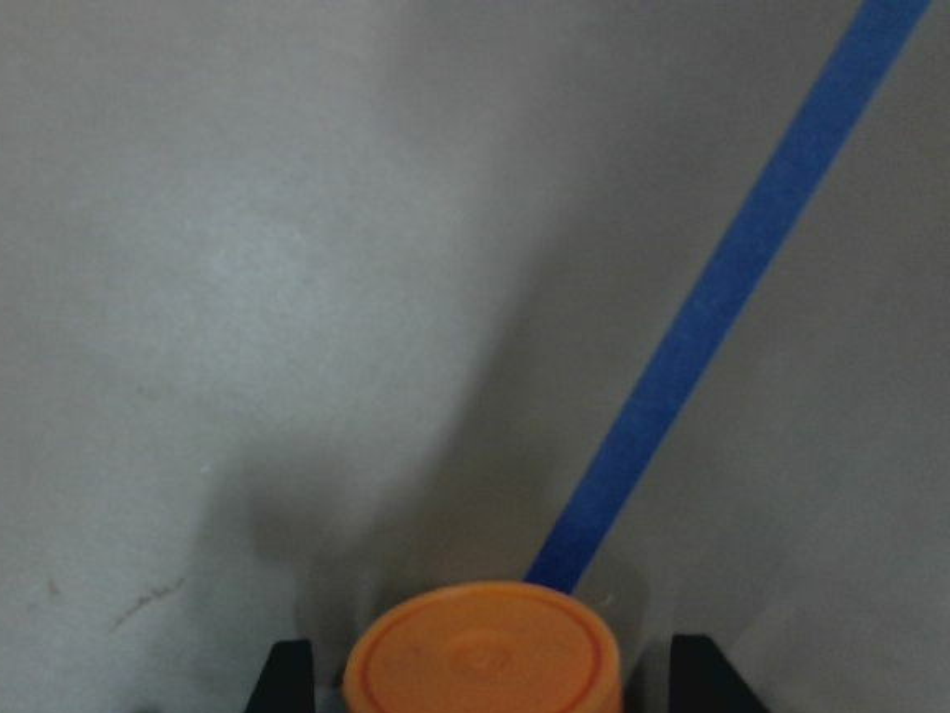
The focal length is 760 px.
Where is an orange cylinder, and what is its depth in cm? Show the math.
Location: (484, 685)
Edges: (344, 685), (620, 685)
Size in the image = 620 - 344 = 276 px
Physical size ≈ 4.4 cm
Distance = focal length · physical size / size in the image = 760 · 4.4 / 276 = 12.1 cm
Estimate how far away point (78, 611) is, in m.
0.15
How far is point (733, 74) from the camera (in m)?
0.13
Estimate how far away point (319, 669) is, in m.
0.16
